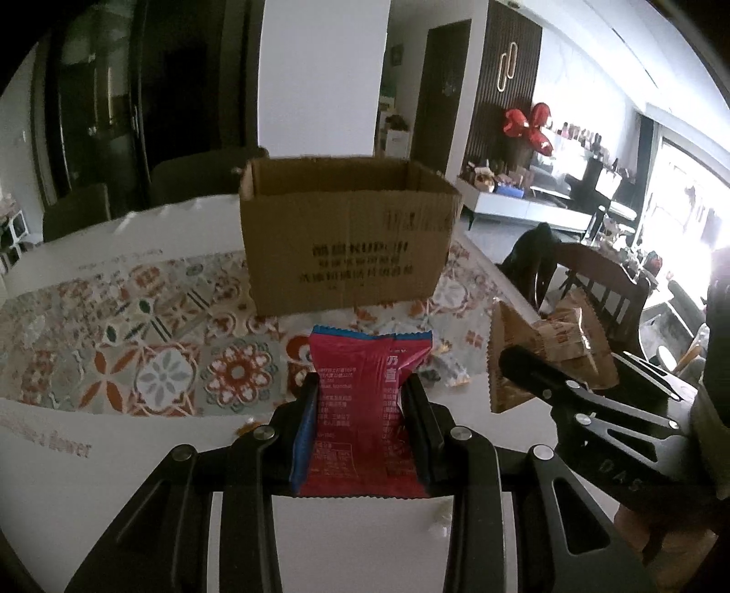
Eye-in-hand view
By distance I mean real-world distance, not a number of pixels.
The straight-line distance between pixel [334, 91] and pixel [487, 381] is 1380 millimetres.
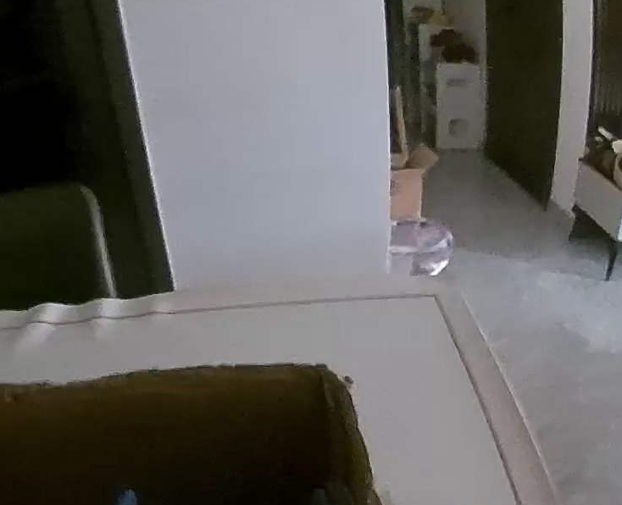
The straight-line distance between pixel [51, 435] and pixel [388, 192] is 1203 millimetres.
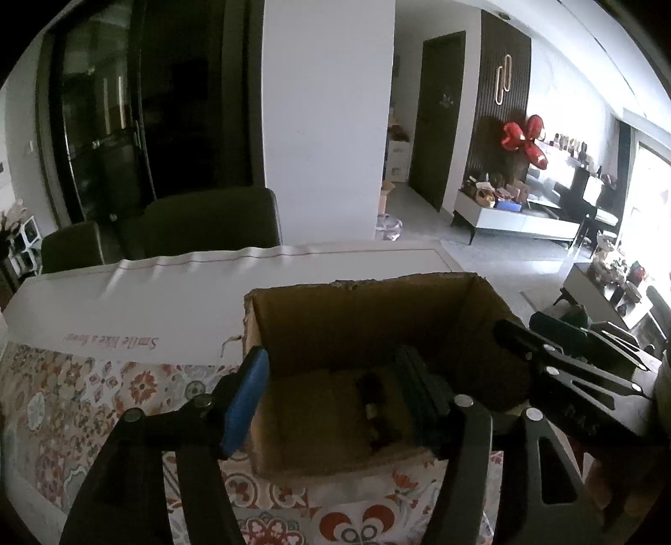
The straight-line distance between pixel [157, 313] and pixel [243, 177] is 1055 millimetres.
